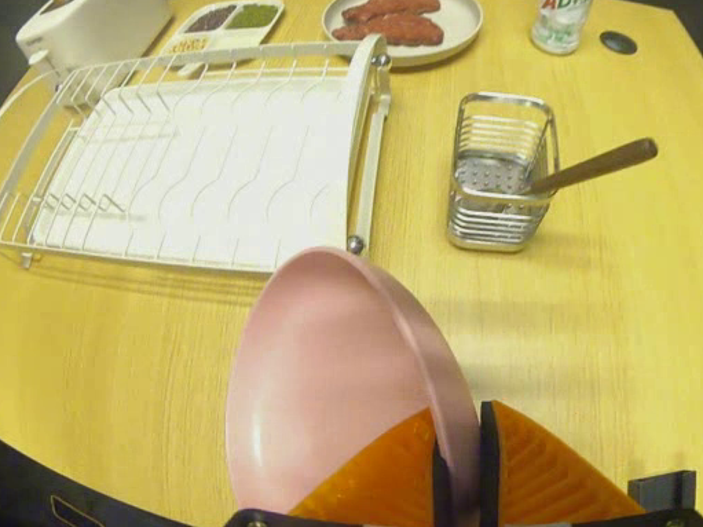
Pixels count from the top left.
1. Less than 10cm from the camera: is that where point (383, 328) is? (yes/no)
no
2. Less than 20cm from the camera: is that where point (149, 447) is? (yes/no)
no
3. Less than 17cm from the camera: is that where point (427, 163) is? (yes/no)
no
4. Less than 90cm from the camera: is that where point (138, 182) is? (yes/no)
yes
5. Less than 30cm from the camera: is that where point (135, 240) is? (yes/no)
no
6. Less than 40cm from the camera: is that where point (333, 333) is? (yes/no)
yes
